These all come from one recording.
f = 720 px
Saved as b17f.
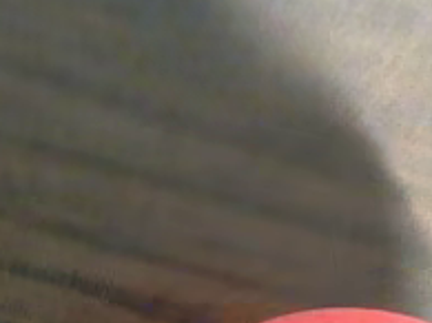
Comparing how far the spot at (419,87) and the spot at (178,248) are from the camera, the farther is the spot at (419,87).
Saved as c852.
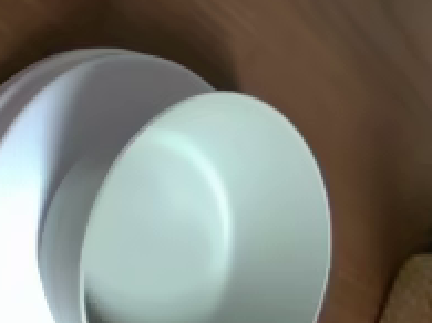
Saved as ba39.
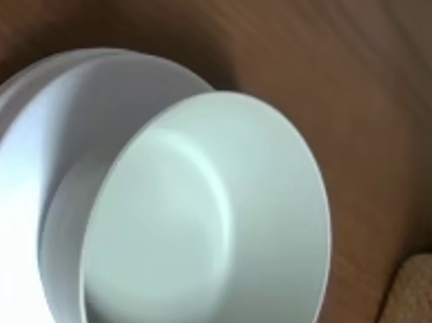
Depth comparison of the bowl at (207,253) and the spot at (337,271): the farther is the spot at (337,271).
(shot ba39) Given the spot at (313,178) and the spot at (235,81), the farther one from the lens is the spot at (235,81).
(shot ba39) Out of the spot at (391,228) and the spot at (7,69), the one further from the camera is the spot at (391,228).
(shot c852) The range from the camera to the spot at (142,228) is 11 inches.
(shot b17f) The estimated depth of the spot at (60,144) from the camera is 4 inches.
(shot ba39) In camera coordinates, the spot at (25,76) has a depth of 11 inches.
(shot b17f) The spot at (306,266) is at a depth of 5 inches.
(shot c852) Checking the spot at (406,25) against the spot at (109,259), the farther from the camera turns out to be the spot at (406,25).
